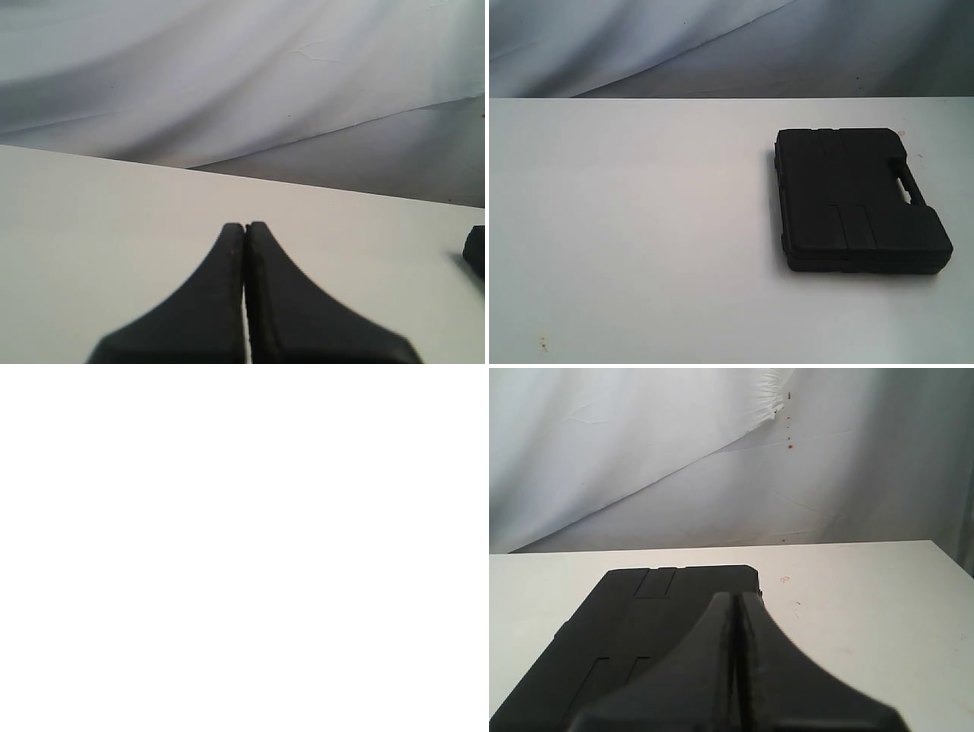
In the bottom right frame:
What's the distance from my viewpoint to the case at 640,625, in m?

0.399

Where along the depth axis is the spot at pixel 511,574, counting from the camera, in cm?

65.3

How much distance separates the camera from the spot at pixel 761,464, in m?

0.919

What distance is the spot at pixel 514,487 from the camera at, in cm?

95.3

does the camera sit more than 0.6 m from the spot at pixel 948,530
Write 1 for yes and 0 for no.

1

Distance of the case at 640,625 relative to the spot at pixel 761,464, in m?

0.611

